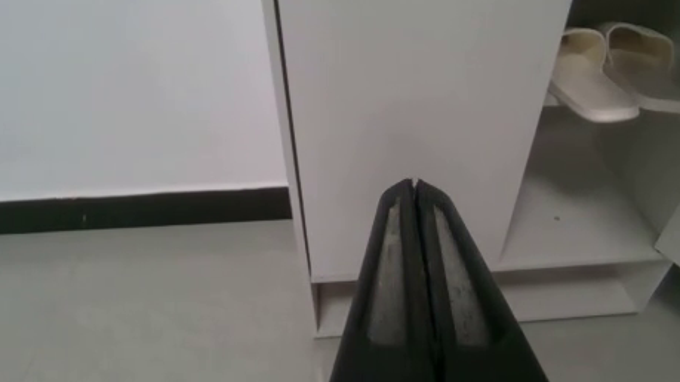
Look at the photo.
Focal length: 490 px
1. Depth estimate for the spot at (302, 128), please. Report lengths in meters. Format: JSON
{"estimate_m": 0.456}
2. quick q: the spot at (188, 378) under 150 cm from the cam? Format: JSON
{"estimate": true}
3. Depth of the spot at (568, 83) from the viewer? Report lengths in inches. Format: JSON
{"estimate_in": 21.0}
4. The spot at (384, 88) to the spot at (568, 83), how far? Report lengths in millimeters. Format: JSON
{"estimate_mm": 237}
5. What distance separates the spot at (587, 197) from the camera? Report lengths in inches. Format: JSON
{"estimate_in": 28.0}
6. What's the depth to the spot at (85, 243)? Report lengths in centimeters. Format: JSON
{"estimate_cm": 87.1}
